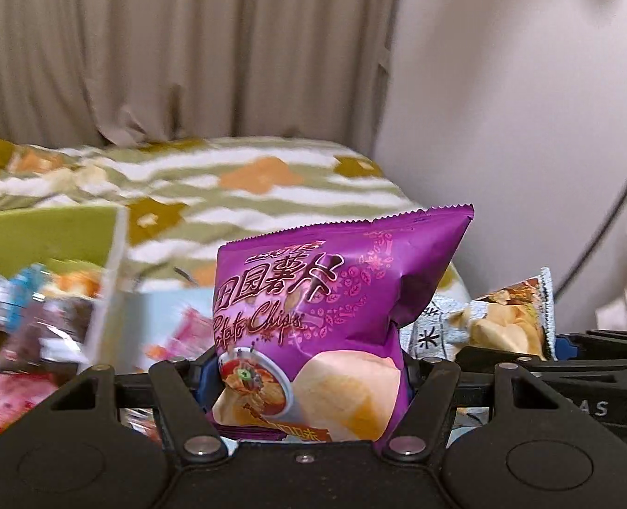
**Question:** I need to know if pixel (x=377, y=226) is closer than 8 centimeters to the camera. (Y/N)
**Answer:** N.

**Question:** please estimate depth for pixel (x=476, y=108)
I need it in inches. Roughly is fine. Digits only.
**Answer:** 37

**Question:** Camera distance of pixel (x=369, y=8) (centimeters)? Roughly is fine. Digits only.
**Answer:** 120

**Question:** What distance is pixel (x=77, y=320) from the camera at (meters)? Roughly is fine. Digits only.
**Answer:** 0.26

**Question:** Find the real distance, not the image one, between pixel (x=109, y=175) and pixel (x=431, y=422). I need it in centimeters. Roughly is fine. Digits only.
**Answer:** 118

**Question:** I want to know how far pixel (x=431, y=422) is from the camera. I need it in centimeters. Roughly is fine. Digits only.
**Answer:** 7

